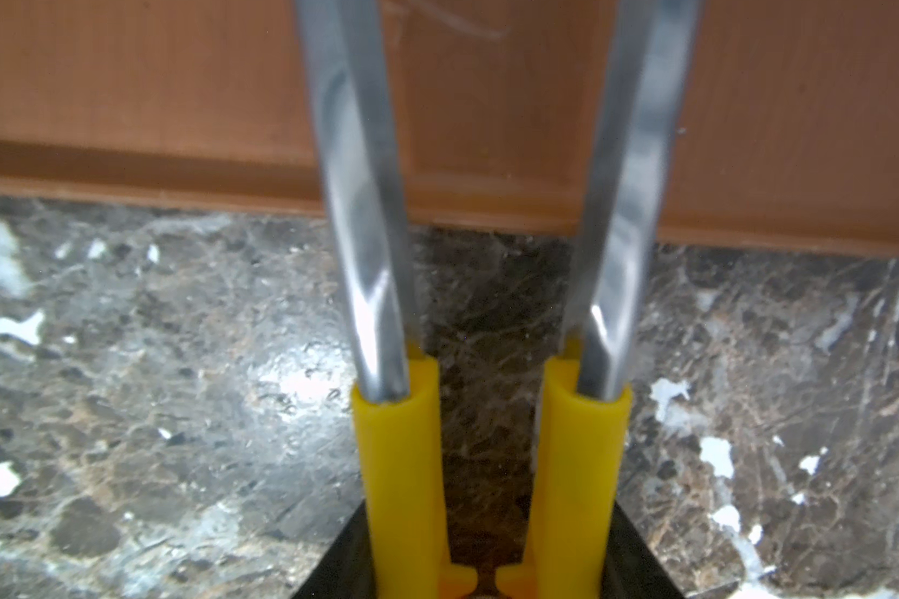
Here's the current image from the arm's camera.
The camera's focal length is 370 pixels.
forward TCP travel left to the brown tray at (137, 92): 17 millimetres
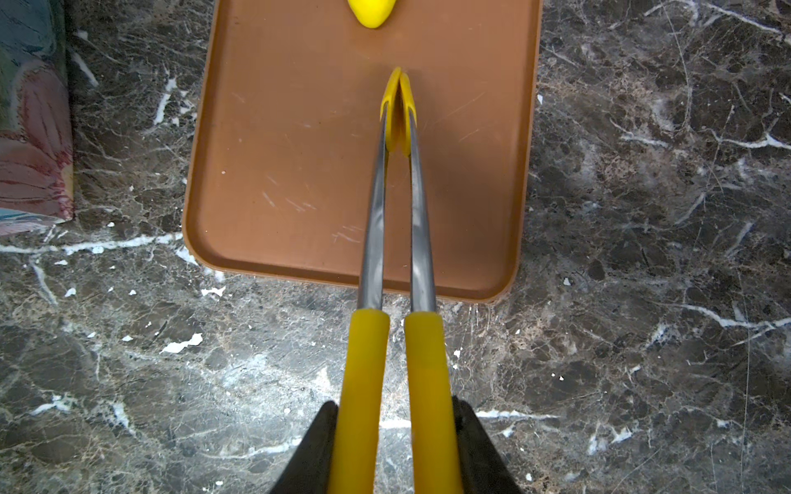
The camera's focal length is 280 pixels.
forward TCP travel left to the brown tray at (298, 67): 210 millimetres
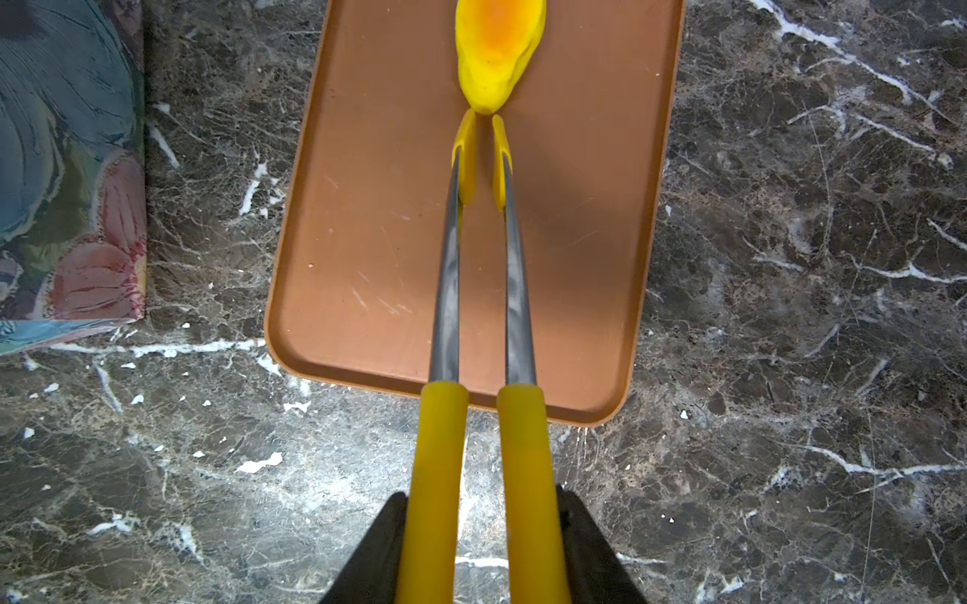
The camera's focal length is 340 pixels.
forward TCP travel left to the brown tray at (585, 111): 247 millimetres
